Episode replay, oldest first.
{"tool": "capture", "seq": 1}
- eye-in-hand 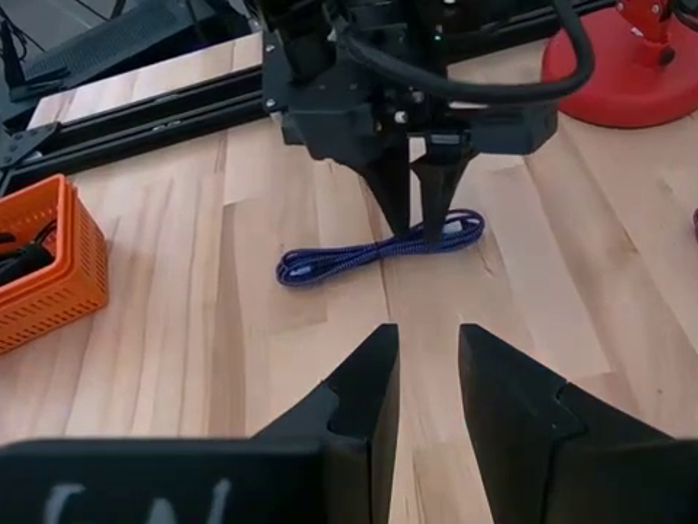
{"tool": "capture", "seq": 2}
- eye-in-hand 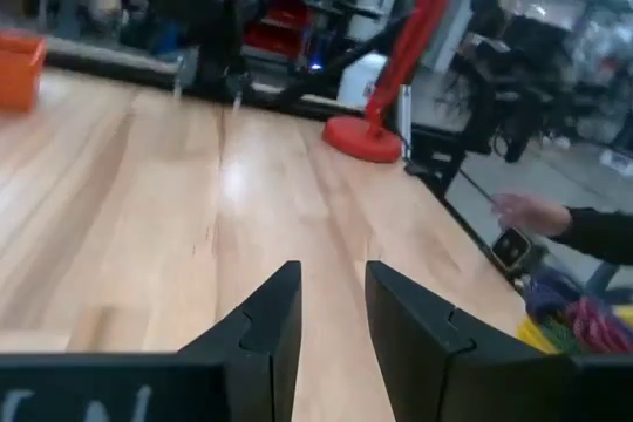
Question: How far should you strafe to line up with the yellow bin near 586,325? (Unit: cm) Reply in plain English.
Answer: Laterally, the yellow bin near 586,325 lies away from the gripper tips by 16.4 cm to the right.

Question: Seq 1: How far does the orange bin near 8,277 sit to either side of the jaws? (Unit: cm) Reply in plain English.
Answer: Centering the tool tip on the orange bin near 8,277 calls for a sideways translation of 31.0 cm to the left.

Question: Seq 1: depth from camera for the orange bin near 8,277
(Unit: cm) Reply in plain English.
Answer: The distance between the lens and the orange bin near 8,277 is 36.5 cm.

